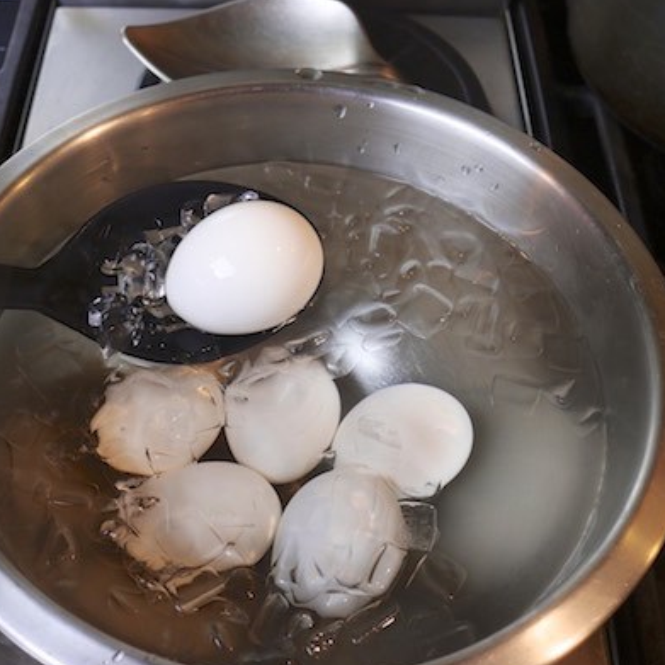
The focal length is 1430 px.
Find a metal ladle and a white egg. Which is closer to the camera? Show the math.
Metal ladle: pixel (259, 39), depth ≈ 60.2 cm
White egg: pixel (198, 517), depth ≈ 47.6 cm
Compare the depths: 47.6 < 60.2
Closer to the camera: white egg
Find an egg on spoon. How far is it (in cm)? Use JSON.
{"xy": [245, 269], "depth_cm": 49.6}
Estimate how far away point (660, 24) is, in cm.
48.7
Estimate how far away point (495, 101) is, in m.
0.60
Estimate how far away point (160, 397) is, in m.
0.50
